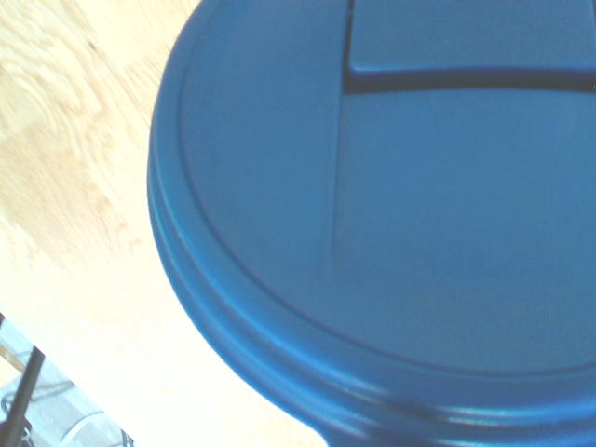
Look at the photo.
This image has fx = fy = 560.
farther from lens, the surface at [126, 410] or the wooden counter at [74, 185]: the surface at [126, 410]
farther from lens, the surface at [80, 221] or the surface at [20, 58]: the surface at [80, 221]
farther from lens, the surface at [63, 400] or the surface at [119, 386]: the surface at [63, 400]
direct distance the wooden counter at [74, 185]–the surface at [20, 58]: 7.8 cm
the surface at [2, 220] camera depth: 35.1 cm
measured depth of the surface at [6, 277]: 37.1 cm
